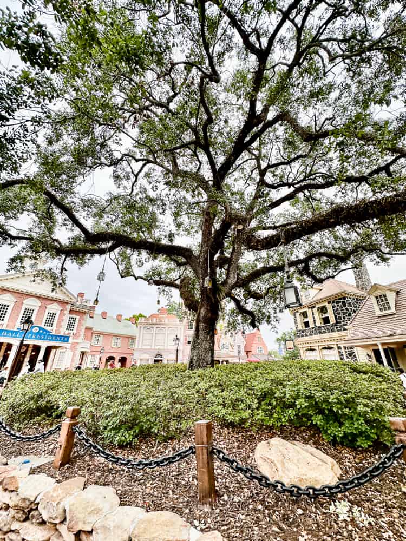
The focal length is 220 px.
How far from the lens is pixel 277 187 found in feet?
25.7

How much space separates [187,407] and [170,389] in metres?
0.61

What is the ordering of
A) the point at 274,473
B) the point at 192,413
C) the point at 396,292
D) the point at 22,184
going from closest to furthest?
the point at 274,473, the point at 192,413, the point at 22,184, the point at 396,292

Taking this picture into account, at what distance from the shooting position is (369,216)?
5184 mm

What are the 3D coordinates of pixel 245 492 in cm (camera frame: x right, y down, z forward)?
(45, 236, 236)

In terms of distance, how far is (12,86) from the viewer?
12.4 feet

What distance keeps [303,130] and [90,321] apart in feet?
91.2

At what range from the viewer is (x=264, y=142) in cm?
748

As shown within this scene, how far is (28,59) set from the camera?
2.86 meters

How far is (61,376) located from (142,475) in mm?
4976

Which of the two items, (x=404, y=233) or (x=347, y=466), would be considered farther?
(x=404, y=233)

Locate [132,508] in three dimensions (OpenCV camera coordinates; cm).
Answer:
(-68, 229, 214)

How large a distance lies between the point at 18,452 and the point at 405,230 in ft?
31.0

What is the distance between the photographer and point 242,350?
29.9 meters

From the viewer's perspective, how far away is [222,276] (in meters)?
9.82

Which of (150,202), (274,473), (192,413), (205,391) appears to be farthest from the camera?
(150,202)

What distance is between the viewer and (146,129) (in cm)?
638

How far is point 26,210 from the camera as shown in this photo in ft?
22.9

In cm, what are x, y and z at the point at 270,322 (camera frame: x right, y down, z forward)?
(326, 248, 1070)

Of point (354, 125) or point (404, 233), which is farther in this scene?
point (404, 233)

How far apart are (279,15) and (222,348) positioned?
2713 cm

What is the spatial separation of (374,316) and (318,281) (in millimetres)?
5278
